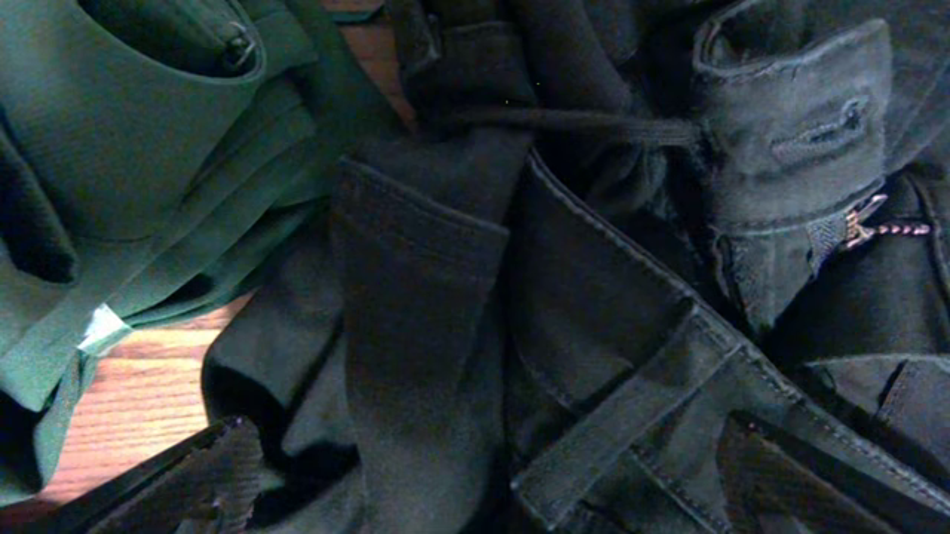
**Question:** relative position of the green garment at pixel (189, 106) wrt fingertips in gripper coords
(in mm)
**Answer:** Left 50 millimetres, up 61 millimetres, forward 17 millimetres.

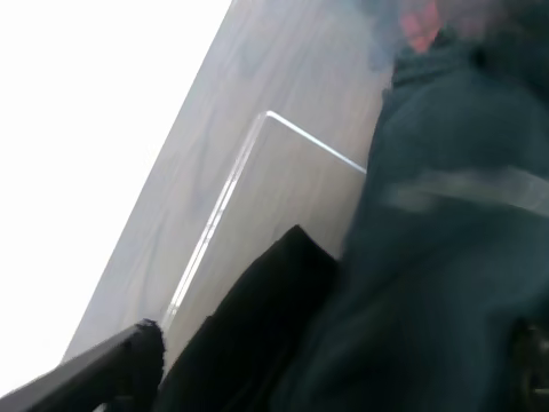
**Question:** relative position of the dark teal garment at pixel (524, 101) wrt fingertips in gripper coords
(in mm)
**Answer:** Right 79 millimetres, up 45 millimetres, forward 80 millimetres.

